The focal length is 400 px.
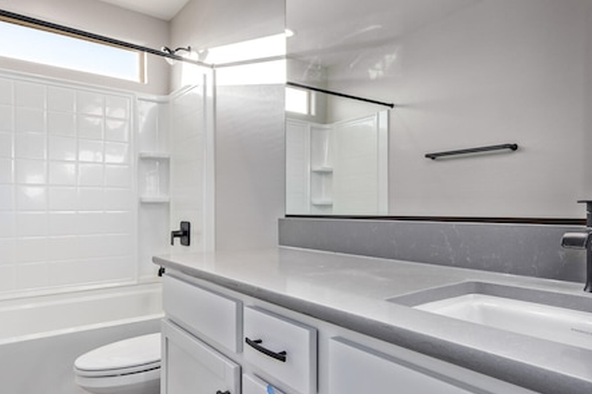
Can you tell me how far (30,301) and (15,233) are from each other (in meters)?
0.45

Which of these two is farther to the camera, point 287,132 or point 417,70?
point 287,132

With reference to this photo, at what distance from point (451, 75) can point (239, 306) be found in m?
0.94

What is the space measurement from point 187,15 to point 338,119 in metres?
1.91

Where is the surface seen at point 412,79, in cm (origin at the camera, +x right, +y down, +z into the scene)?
(40, -40, 138)

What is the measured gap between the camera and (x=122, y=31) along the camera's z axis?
3171mm

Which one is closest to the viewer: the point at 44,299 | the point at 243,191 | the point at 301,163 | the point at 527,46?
the point at 527,46

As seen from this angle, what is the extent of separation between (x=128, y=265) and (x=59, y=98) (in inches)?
49.4

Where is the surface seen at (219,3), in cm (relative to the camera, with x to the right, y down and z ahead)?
(-46, -119, 258)

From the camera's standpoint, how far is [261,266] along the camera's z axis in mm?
1276

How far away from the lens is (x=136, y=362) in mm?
1786

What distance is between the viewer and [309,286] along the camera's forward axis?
93cm

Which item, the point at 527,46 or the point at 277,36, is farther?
the point at 277,36

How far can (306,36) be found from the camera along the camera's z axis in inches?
75.2

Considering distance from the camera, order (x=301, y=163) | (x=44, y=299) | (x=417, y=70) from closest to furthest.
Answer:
(x=417, y=70) < (x=301, y=163) < (x=44, y=299)

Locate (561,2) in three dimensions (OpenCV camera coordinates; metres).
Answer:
(0.67, -0.49, 0.99)

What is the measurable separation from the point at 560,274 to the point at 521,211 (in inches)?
7.5

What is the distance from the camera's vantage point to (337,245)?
161 cm

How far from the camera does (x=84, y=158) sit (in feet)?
9.80

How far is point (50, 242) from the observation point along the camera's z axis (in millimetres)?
2856

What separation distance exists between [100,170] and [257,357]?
253 centimetres

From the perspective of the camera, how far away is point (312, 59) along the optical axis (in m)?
1.89

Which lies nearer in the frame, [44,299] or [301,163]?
[301,163]
